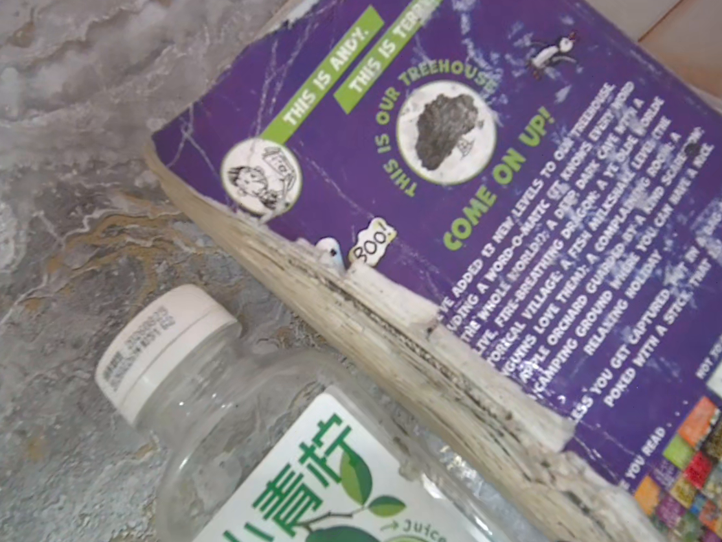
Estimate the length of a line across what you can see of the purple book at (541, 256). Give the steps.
Physical size ~ 12.9 cm
Edges: (411, 408), (688, 85)
Apparent size = sqrt((688 - 411)**2 + (408 - 85)**2) = 426 px
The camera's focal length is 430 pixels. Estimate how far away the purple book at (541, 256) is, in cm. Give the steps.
Depth = focal length * physical size / apparent size = 430 * 12.9 / 426 = 13.0 cm
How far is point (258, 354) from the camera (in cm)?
15.5
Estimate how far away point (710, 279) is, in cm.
12.9
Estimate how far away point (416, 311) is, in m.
0.121
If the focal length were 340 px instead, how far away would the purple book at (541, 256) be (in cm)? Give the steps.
Depth = focal length * physical size / apparent size = 340 * 12.9 / 426 = 10.3 cm
